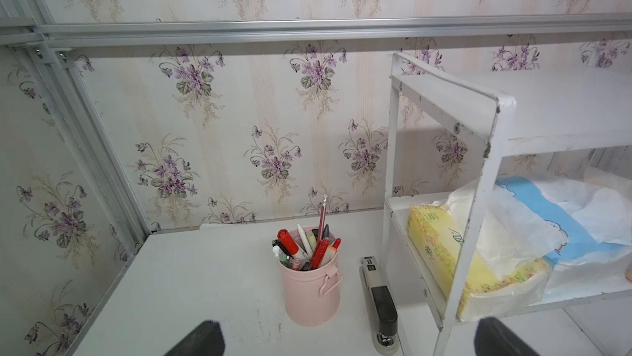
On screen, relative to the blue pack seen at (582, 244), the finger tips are lower.
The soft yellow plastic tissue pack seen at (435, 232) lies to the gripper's right.
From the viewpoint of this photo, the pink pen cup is 14.9 in away.
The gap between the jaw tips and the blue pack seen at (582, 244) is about 10.8 in.
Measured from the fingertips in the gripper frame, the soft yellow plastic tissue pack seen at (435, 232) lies 3.6 in right, 3.4 in down and 6.7 in forward.
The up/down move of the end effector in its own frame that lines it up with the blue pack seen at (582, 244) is 3.1 in down.
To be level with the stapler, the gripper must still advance 8.1 in.
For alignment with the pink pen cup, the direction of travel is left.
